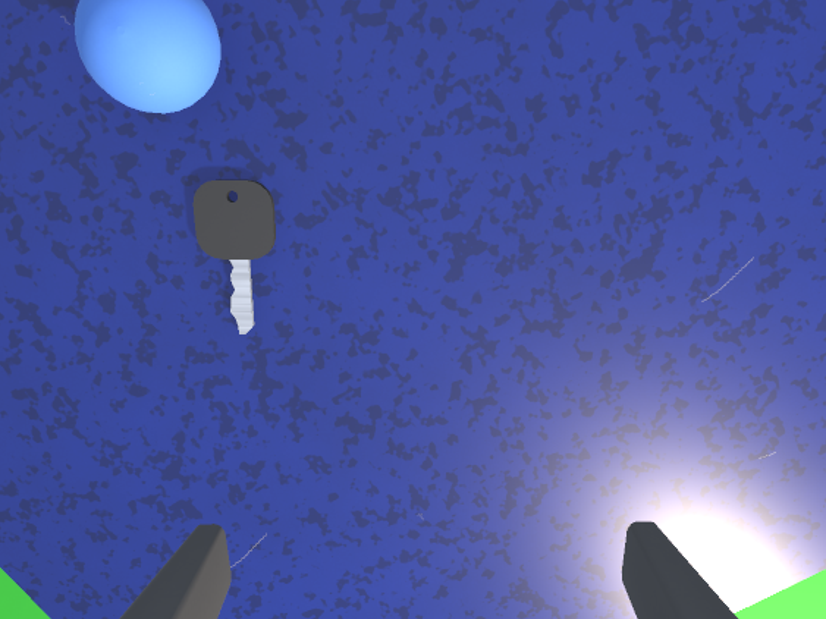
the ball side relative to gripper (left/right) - left
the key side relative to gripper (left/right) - left
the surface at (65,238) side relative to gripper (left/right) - left
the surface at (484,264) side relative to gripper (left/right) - right
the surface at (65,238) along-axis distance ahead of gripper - 114mm
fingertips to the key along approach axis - 112mm
